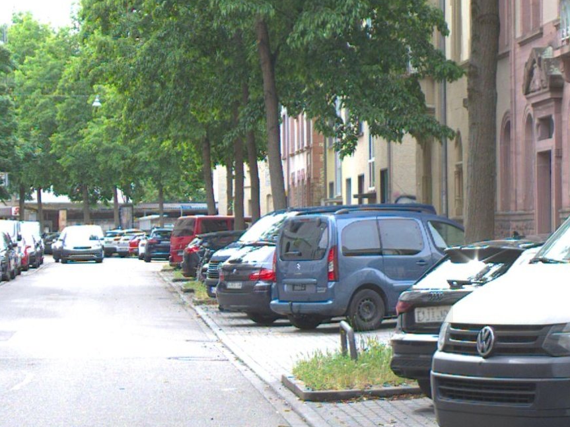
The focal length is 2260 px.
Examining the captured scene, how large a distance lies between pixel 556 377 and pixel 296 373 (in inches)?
516

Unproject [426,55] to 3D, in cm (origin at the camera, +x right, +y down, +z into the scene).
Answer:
(303, -338, 4911)

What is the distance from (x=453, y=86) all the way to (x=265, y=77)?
480 centimetres

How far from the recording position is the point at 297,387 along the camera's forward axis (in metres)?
22.4

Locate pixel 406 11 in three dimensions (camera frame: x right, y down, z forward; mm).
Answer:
(2630, -4354, 49520)

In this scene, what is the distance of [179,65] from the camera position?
5764cm

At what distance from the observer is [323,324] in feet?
115

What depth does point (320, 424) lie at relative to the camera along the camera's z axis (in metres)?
18.4

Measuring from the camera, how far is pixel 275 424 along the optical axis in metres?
18.2

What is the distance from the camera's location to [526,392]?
1264cm

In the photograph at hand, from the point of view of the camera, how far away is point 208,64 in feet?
203

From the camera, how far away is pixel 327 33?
150ft

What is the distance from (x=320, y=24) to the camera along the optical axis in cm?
4579

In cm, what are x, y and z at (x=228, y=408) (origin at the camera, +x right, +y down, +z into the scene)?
(-49, 169, 1964)
